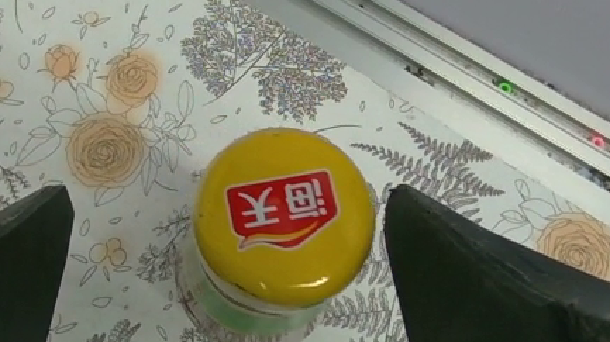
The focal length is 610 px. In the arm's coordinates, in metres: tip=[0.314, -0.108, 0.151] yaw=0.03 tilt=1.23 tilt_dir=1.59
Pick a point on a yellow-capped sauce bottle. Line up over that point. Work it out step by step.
Yellow-capped sauce bottle: at (282, 213)
Where the gripper would land: (225, 199)
Gap right in the image ≈ 0.011 m
Gap up in the image ≈ -0.012 m
Image right, in the arm's axes = (cos(yaw), sin(yaw)) = (cos(0.03), sin(0.03)) = (1.000, 0.030)
Image up, in the arm's axes = (-sin(yaw), cos(yaw)) = (-0.030, 1.000)
Move = gap right · image right + gap up · image up = 0.011 · (1.000, 0.030) + (-0.012) · (-0.030, 1.000) = (0.011, -0.012) m
Target = tip + move = (0.314, -0.108) + (0.011, -0.012) = (0.325, -0.120) m
Distance to move = √(0.011² + (-0.012)²) = 0.016 m
Already lined up (within 0.02 m)? 0.016 < 0.02, so yes
